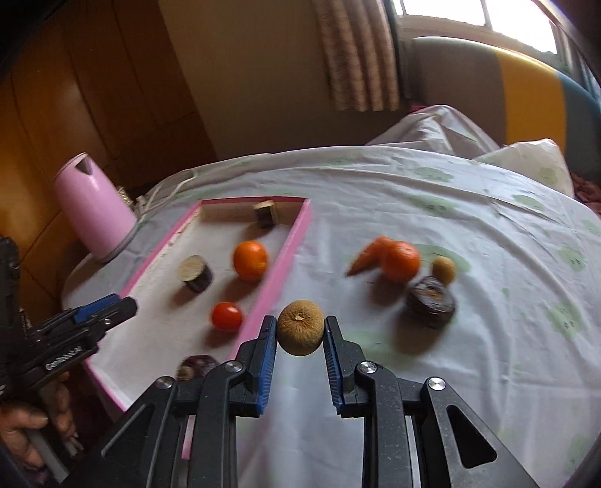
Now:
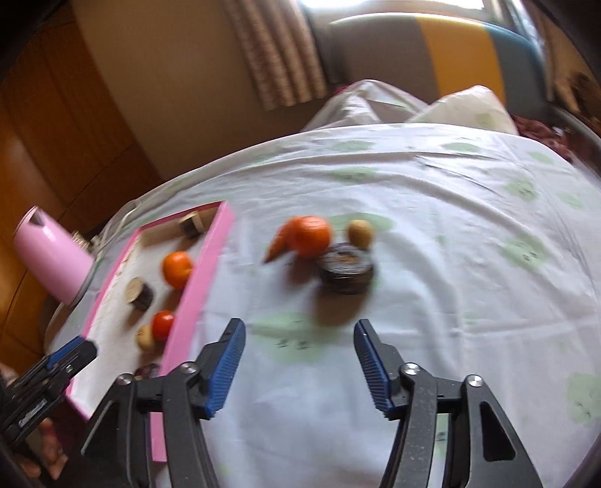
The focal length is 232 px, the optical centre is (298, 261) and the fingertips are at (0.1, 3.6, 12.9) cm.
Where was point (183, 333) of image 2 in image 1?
[252, 330]
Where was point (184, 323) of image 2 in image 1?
[255, 320]
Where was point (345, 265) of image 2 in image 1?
[435, 301]
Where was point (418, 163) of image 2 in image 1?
[492, 209]
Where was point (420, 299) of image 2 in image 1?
[484, 344]
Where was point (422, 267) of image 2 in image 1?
[488, 314]
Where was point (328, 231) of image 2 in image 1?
[418, 261]
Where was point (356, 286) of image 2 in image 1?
[438, 322]
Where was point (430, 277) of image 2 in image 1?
[493, 326]
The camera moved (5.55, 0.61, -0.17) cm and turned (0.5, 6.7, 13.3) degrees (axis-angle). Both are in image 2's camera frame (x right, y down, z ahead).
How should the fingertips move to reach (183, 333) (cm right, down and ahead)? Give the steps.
Match in image 1: (252, 330)
Lens distortion: too large to triangulate
Depth by eye ~ 17.4 cm
Right of the camera ~ -9.9 cm
Down from the camera ~ 6.1 cm
From the fingertips = (right, down, depth) - fingertips = (-9.9, 6.1, 17.4) - (0.1, 3.6, 12.9) = (-10.0, 2.5, 4.5) cm
If I closed now, would that point be between the fingertips? no
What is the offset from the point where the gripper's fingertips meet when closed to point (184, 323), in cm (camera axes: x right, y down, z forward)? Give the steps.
Match in image 1: (255, 320)
Lens distortion: too large to triangulate
Depth by eye ~ 17.9 cm
Right of the camera ~ -9.9 cm
Down from the camera ~ 5.4 cm
From the fingertips = (right, down, depth) - fingertips = (-9.9, 5.4, 17.9) - (0.1, 3.6, 12.9) = (-10.0, 1.8, 5.0) cm
If I closed now, would that point be between the fingertips? no
